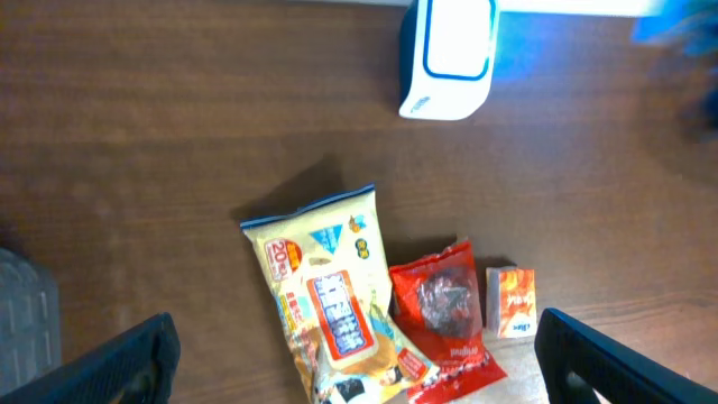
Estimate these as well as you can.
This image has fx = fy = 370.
The picture puts the point at column 543, row 90 at a depth of 48 centimetres.
The picture puts the point at column 424, row 182 at a depth of 43 centimetres.
The picture puts the point at column 572, row 26 at a depth of 50 centimetres.
The picture puts the point at column 258, row 251 at a depth of 36 centimetres.
The picture puts the point at column 517, row 209 at a depth of 46 centimetres.
The picture puts the point at column 397, row 212 at a depth of 42 centimetres.
The camera's distance to the point at column 130, row 17 comes out to 37 centimetres.
